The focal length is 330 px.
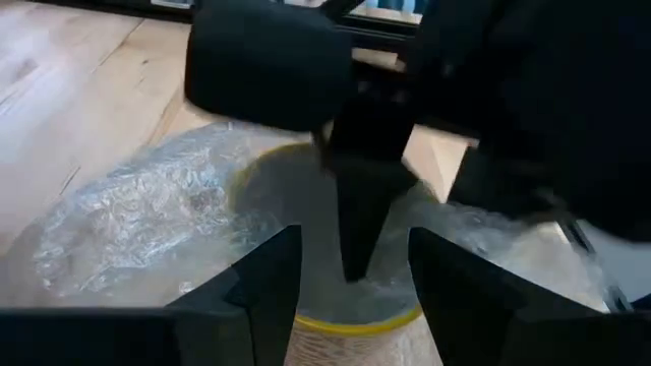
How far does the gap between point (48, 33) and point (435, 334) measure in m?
0.467

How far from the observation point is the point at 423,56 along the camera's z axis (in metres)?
0.110

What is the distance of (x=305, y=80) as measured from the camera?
0.287 ft

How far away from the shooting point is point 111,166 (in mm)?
244

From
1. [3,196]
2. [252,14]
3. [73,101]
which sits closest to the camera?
[252,14]

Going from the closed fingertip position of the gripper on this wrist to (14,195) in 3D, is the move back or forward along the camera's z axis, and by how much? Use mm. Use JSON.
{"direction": "forward", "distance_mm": 106}

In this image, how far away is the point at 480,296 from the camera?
0.067 m

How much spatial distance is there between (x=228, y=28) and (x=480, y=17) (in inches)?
2.80

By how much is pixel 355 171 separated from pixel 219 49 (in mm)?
66

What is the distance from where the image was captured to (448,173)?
0.302 meters

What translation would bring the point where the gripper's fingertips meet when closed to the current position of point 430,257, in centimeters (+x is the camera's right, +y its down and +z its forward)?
(1.8, 0.0, -2.1)

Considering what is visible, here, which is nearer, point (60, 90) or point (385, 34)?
point (60, 90)

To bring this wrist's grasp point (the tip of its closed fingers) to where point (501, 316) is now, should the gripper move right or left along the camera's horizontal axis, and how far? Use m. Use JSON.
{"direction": "right", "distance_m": 0.022}

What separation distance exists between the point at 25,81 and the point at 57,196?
0.151 meters

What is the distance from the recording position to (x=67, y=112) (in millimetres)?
274

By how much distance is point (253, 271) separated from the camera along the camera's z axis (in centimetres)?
7.2

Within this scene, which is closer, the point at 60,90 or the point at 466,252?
the point at 466,252

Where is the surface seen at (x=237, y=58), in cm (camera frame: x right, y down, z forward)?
(-2.3, -3.2, 8.3)

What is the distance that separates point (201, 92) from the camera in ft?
0.284

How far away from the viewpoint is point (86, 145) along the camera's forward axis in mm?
253

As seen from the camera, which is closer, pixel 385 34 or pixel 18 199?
pixel 18 199

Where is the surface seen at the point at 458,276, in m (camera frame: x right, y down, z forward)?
(0.030, 0.020, 0.075)

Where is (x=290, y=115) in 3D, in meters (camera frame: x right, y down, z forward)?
(-0.011, -0.020, 0.092)

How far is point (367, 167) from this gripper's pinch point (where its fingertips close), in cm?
3.2

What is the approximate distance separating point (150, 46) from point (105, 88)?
0.089 metres

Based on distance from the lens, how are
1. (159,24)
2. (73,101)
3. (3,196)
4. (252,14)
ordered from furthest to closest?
1. (159,24)
2. (73,101)
3. (3,196)
4. (252,14)

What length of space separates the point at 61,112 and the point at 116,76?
0.065 m
